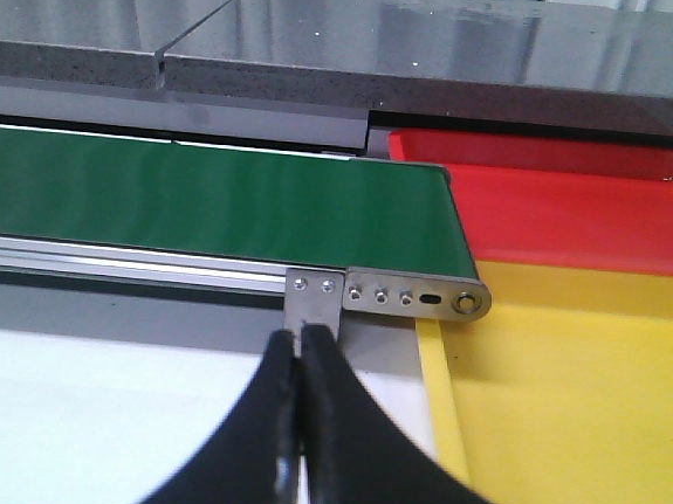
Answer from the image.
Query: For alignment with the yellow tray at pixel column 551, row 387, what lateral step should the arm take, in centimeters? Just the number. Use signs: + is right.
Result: 14.7
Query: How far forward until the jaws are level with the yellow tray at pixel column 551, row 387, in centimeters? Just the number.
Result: 18.7
